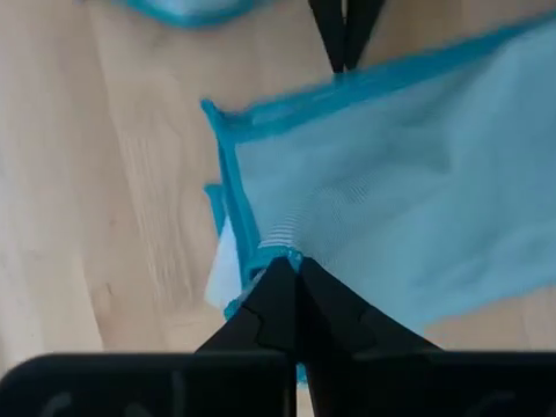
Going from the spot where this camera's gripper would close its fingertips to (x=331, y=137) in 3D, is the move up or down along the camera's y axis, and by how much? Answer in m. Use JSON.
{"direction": "up", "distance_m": 0.054}

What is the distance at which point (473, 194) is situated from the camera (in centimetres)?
16.4

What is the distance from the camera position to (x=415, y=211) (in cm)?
16.5

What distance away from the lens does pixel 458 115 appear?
0.533 feet

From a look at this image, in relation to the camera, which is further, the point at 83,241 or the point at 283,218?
the point at 83,241

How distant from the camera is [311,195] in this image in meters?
0.180

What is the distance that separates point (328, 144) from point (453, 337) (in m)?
0.109

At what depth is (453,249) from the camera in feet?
0.545

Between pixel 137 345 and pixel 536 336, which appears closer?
pixel 536 336

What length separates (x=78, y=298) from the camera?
0.760 ft

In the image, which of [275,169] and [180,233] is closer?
[275,169]

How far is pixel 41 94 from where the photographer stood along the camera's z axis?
0.226m

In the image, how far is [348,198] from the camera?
0.560 ft

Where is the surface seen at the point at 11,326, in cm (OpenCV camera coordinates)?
(-18.5, 8.2, 24.8)

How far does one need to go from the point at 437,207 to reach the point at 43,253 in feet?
0.770

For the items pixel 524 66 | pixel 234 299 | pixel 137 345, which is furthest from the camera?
pixel 137 345

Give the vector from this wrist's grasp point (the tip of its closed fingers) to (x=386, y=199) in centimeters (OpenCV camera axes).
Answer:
(4.2, -2.4, 5.6)

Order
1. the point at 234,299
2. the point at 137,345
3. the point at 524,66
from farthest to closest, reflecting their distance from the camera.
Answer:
1. the point at 137,345
2. the point at 234,299
3. the point at 524,66

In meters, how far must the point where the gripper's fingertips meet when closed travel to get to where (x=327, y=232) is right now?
0.063

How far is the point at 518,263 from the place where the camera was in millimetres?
166

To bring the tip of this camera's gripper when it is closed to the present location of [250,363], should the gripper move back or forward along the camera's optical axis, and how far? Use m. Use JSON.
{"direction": "back", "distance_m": 0.075}

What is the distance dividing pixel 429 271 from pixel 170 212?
13.7cm

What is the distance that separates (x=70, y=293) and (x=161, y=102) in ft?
0.445

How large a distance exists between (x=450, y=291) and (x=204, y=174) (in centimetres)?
13.4

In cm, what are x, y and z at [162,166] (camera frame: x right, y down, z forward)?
(-6.5, -2.4, 20.9)

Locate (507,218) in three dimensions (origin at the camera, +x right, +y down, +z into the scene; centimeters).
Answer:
(9.8, 0.4, 16.4)

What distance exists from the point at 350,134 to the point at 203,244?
0.320ft
